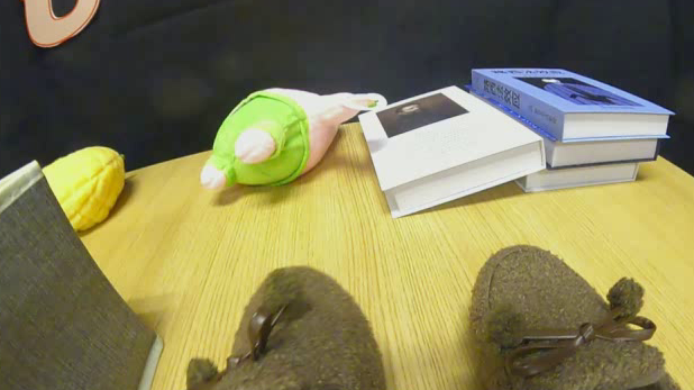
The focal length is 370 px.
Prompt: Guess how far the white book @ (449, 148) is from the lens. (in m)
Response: 0.365 m.

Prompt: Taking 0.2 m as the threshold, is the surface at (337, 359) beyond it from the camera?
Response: No.

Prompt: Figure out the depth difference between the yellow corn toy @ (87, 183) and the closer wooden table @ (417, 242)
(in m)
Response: 0.115 m.

